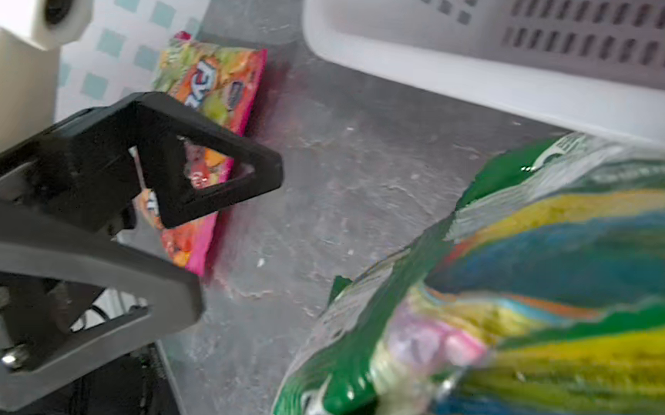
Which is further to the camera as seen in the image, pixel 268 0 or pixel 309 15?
pixel 268 0

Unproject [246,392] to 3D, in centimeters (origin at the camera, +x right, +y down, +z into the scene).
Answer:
(-6.9, 13.4, 41.4)

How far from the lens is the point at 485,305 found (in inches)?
3.04

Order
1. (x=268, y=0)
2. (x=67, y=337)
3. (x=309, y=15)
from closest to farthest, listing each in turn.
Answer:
1. (x=67, y=337)
2. (x=309, y=15)
3. (x=268, y=0)

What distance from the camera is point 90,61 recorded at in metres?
0.664

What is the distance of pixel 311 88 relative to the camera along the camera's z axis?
0.436 m

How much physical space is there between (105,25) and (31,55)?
1.723 feet

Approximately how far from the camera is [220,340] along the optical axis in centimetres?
46.0

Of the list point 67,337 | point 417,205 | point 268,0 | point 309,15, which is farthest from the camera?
point 268,0

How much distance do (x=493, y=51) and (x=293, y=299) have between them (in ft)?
0.703

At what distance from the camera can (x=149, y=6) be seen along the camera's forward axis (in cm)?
67.4

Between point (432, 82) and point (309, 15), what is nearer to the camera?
point (432, 82)

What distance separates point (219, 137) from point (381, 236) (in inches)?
5.23

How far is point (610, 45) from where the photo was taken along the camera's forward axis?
0.254 metres

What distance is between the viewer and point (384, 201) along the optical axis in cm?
34.2

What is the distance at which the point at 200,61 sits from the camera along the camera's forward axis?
543 mm

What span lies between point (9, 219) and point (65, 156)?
56mm

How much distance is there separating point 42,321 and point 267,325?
24.4 cm

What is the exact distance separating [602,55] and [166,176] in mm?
225

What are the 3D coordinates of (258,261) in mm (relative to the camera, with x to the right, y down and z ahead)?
(-64, 41, 442)

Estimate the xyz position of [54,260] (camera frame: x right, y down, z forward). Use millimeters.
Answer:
(-87, 15, 159)

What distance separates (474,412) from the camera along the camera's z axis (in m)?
0.073
